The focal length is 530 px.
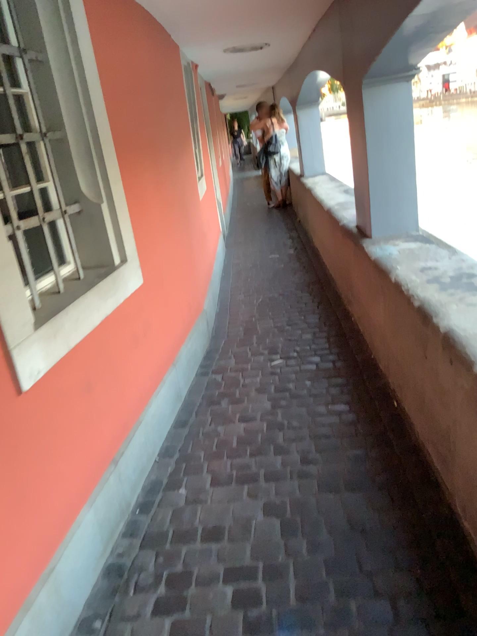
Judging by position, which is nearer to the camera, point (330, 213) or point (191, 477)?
point (191, 477)

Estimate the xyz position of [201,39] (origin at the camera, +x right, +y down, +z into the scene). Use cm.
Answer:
(-26, -195, 377)

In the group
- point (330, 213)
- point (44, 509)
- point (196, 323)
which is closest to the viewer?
point (44, 509)

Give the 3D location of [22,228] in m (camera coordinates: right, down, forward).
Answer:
(-0.69, -0.27, 1.70)

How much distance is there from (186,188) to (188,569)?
7.59ft

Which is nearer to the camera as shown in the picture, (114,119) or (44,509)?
(44,509)

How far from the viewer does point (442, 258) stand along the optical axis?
251 centimetres

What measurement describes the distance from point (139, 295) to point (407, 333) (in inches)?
46.3

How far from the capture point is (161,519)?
197cm

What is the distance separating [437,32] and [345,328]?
177cm

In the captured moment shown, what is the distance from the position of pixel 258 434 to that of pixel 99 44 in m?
1.79

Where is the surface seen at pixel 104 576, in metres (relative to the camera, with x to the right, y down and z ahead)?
(-0.44, 0.88, 1.75)

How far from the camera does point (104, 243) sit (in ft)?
7.13

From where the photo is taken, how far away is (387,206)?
308cm

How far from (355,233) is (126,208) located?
174cm

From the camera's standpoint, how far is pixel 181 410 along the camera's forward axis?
270 centimetres

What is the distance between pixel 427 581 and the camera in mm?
1552

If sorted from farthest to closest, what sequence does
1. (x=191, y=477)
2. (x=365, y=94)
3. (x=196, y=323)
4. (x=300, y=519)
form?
(x=196, y=323)
(x=365, y=94)
(x=191, y=477)
(x=300, y=519)

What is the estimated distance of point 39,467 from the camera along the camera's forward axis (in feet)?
4.95

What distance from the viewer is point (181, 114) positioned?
3.48 metres

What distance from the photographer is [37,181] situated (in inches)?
74.2

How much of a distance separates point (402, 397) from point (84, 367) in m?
1.39

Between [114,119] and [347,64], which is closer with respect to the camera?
[114,119]
